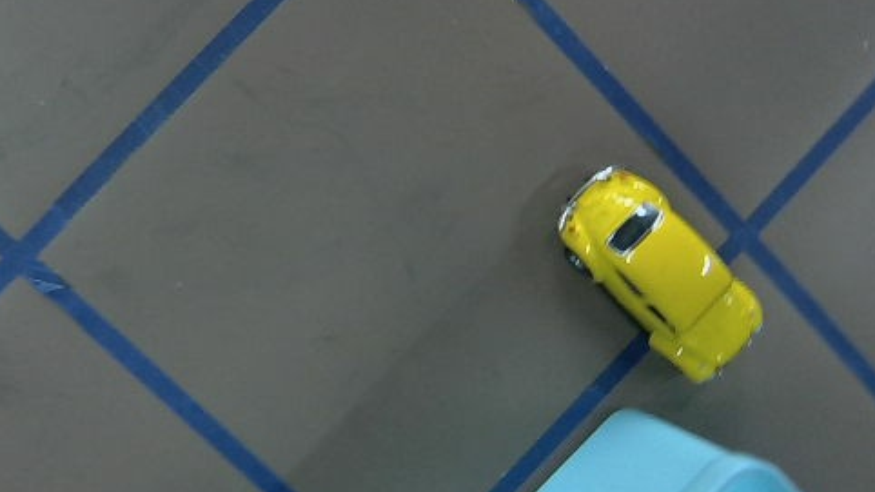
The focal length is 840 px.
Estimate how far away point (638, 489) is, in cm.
34.6
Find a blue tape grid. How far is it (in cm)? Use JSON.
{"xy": [17, 262], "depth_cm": 36.4}
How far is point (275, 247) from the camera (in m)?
0.376
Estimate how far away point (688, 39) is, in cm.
38.8
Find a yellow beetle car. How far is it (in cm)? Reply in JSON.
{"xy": [621, 231], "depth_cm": 36.4}
